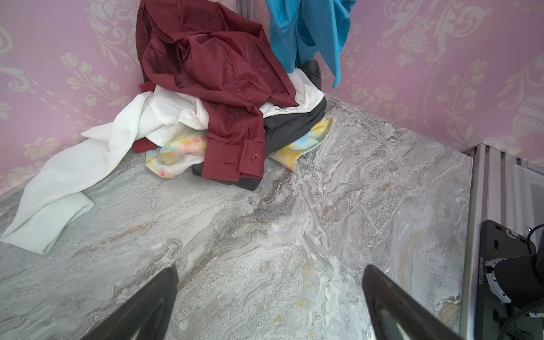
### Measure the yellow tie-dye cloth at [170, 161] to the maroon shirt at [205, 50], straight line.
That's roughly 19.3 centimetres.

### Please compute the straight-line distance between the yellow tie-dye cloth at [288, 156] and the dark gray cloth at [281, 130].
Roughly 4.8 centimetres.

